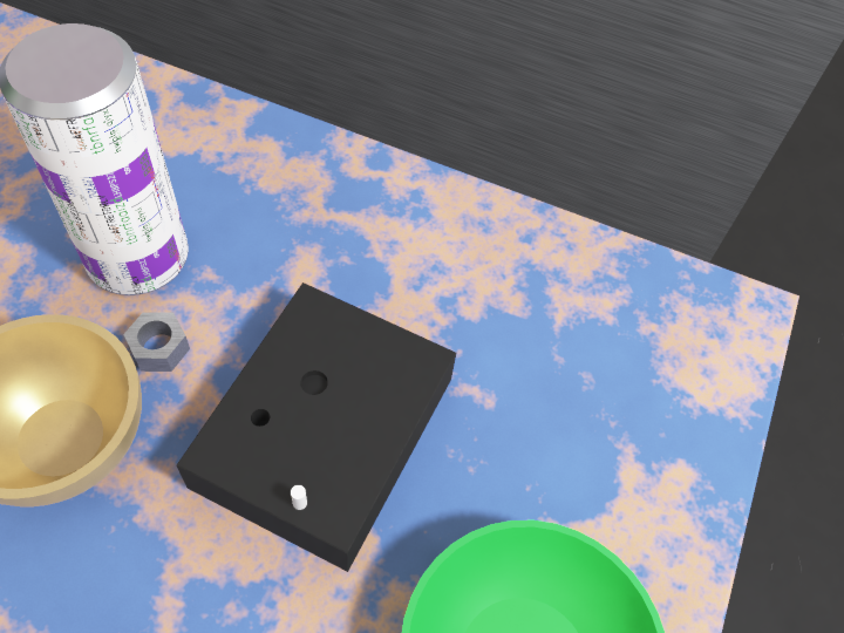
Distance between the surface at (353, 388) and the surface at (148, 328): 11 centimetres
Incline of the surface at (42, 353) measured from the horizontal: 65 degrees
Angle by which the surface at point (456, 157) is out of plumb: 0 degrees
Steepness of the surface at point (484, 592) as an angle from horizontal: 36 degrees
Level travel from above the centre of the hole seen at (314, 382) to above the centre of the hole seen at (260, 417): 3 centimetres
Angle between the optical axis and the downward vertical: 32 degrees
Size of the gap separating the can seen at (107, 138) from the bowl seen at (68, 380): 4 centimetres
